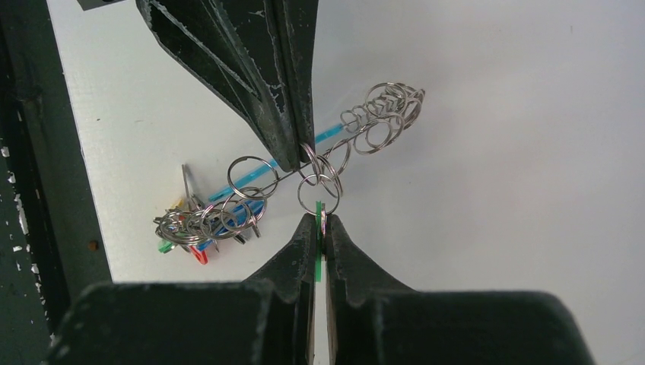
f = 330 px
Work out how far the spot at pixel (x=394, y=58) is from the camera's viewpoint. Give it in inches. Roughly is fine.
12 in
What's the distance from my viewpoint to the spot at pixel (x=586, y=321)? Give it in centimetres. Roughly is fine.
40 cm
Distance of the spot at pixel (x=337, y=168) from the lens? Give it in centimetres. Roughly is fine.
30 cm
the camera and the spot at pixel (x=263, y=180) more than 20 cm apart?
yes
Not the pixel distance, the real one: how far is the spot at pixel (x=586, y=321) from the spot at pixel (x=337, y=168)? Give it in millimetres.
375 mm
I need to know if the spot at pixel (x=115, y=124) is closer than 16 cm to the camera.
no
